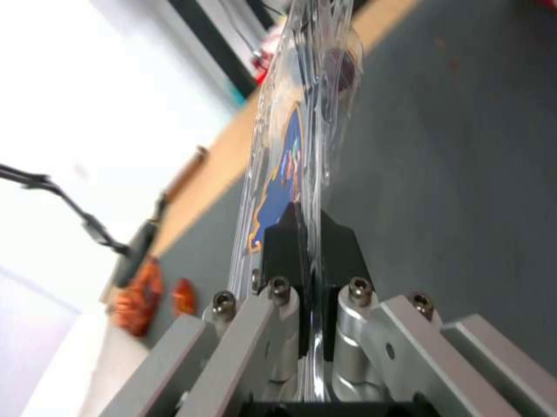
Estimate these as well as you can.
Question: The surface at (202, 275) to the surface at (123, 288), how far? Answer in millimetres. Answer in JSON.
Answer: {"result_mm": 369}

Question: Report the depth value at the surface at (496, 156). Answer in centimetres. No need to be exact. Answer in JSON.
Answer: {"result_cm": 18}

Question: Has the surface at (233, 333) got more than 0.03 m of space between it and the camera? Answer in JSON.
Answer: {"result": true}

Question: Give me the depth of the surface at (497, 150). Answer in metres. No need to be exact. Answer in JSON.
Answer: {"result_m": 0.18}

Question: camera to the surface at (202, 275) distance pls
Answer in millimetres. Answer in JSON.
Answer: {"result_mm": 410}

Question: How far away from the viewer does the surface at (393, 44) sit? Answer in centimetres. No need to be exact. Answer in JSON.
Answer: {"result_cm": 32}

